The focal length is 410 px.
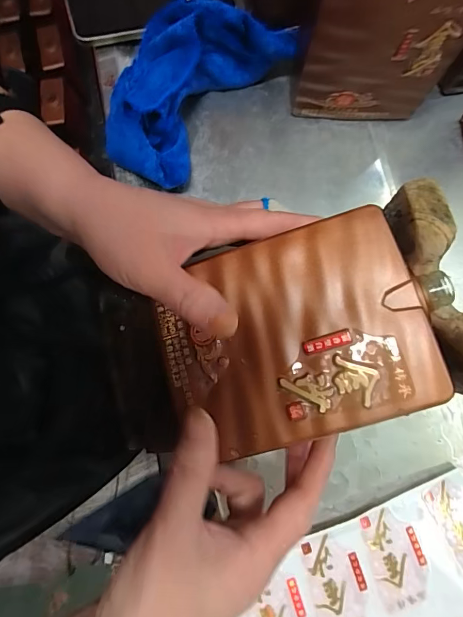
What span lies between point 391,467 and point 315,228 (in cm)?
21.1

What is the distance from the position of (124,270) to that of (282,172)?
200 millimetres

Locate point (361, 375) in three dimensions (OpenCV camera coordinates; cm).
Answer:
(6.9, 3.2, 22.0)

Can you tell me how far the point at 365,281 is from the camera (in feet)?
0.732

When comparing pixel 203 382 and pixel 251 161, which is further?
pixel 251 161

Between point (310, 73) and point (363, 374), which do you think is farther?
point (310, 73)

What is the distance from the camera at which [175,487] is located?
0.219 metres

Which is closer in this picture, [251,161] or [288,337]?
[288,337]

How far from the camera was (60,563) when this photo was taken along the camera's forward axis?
17.43 inches

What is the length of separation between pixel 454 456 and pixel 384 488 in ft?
0.204

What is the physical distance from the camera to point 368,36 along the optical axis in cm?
26.0

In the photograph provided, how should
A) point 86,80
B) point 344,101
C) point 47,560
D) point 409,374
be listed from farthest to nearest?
1. point 86,80
2. point 47,560
3. point 344,101
4. point 409,374

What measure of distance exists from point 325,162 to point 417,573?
32.7 cm

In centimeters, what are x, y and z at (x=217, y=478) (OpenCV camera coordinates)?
(-0.8, 9.9, 26.4)

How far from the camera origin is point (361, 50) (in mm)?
273

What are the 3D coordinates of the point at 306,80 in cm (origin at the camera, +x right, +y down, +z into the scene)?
(6.2, -18.7, 30.9)

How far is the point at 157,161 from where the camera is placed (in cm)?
33.0

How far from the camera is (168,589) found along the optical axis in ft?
0.676

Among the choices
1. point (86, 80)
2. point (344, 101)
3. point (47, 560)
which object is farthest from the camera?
point (86, 80)

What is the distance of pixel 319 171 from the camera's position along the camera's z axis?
35.8 centimetres

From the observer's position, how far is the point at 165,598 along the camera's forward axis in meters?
0.205

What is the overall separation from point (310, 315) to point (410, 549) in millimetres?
208
